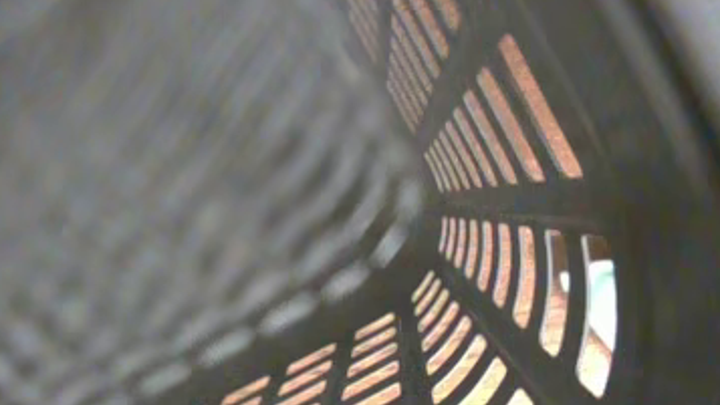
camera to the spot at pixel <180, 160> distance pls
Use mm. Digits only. 375
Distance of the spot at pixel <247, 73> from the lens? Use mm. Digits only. 369
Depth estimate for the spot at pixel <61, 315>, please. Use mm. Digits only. 387
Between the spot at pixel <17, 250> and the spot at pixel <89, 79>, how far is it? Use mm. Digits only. 115
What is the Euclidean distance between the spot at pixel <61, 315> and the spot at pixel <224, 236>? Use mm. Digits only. 116
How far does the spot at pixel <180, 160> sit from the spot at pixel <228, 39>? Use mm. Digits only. 74
